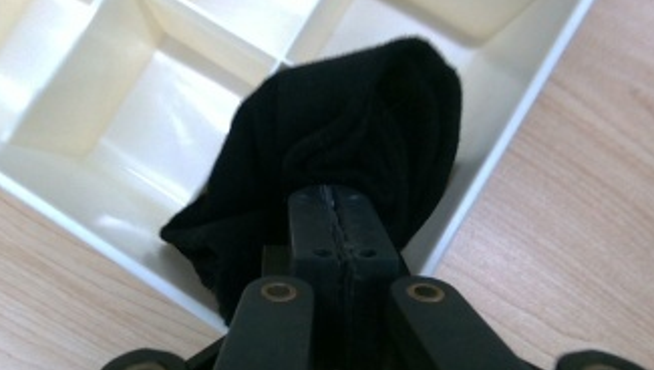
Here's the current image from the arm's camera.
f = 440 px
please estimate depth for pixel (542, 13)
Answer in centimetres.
The distance from the camera to pixel (542, 13) is 13 centimetres.
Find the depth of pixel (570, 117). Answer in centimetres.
Pixel (570, 117) lies at roughly 18 centimetres from the camera.
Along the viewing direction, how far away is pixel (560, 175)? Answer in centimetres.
The camera sees pixel (560, 175) at a depth of 18 centimetres.
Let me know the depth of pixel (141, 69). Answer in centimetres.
The camera is separated from pixel (141, 69) by 17 centimetres.
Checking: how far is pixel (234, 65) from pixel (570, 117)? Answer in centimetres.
The vector from pixel (234, 65) to pixel (570, 117) has a length of 13 centimetres.
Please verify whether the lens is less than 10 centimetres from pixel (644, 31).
No
